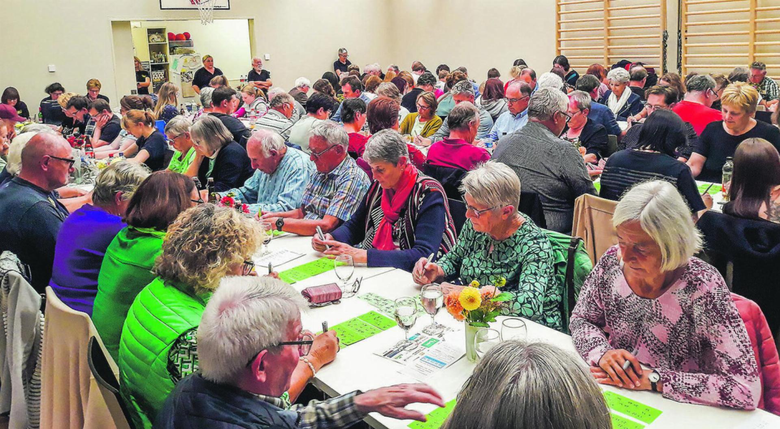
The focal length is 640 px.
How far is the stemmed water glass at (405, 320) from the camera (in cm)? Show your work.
Opposite edges: (406, 297), (406, 344)
True size: about 16.8 cm
Apparent size = 344 - 297 = 47 px
Depth = focal length * true size / apparent size = 640 * 16.8 / 47 = 228.8 cm
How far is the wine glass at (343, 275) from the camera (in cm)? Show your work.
Opposite edges: (339, 255), (349, 294)
True size: about 17.8 cm
Apparent size = sqrt((349 - 339)^2 + (294 - 255)^2) = 40 px
Depth = focal length * true size / apparent size = 640 * 17.8 / 40 = 284.8 cm
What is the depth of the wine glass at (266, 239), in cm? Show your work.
Opposite edges: (261, 222), (260, 255)
True size: about 19.4 cm
Apparent size = sqrt((261 - 260)^2 + (255 - 222)^2) = 33 px
Depth = focal length * true size / apparent size = 640 * 19.4 / 33 = 376.2 cm
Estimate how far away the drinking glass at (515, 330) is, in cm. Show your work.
Opposite edges: (500, 329), (527, 329)
True size: about 8.4 cm
Apparent size = 527 - 500 = 27 px
Depth = focal length * true size / apparent size = 640 * 8.4 / 27 = 199.1 cm
